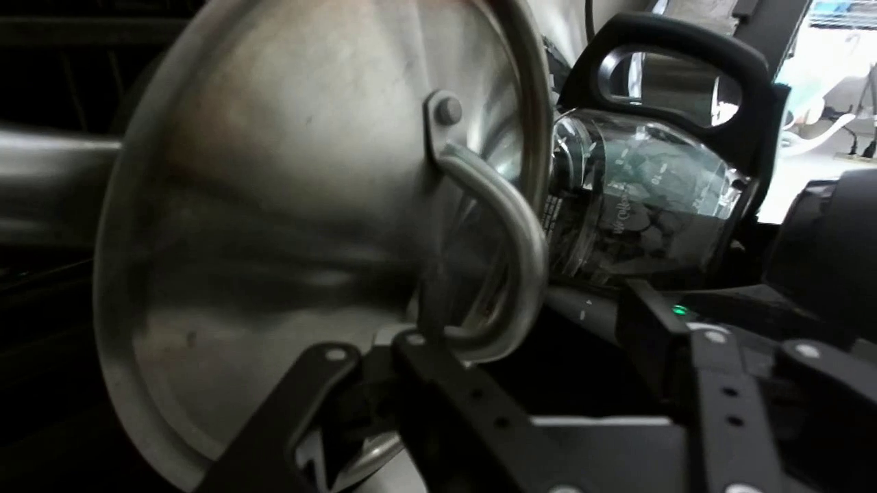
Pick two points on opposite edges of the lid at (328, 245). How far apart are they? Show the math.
Real size ≈ 10.6 cm
Endpoints: (98, 245), (543, 245)
Apparent size = 543 − 98 = 445 px
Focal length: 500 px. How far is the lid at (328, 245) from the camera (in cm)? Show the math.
Distance = focal length × real size ÷ apparent size = 500 × 10.6 ÷ 445 = 11.9 cm
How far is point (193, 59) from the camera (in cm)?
10.0
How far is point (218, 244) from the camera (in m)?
0.121
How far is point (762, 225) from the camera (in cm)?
26.7
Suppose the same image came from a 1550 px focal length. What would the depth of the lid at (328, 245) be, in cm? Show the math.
Distance = focal length × real size ÷ apparent size = 1550 × 10.6 ÷ 445 = 36.9 cm
